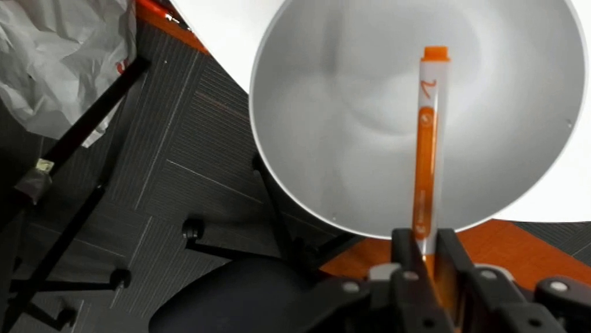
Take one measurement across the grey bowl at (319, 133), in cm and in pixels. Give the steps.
True span ≈ 16.5 cm
Edges: (250, 119), (577, 119)
Apparent span = 577 - 250 = 327 px
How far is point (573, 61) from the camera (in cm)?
20.0
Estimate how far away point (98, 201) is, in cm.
125.8
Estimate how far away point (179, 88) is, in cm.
104.6
